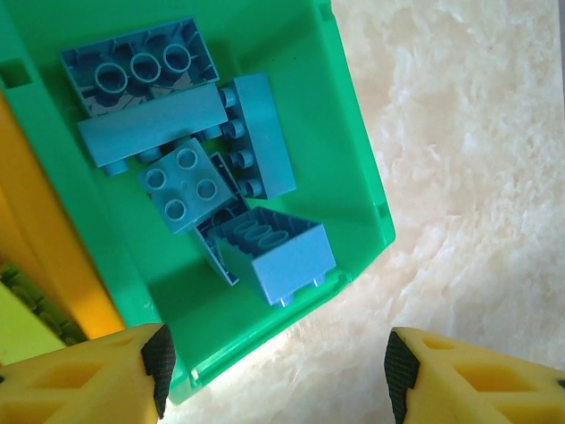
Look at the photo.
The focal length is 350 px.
From where this photo was taken, how far away is the surface at column 32, row 237?
9.8 cm
depth of the surface at column 467, row 152
32.4 cm
how far away is the surface at column 212, row 306 from the camera in this shot
19.5 cm
What is the distance between the camera and the surface at column 537, row 223?
39.7 cm
Can you tell how far the surface at column 418, row 379 is from the camera?
7.5 cm
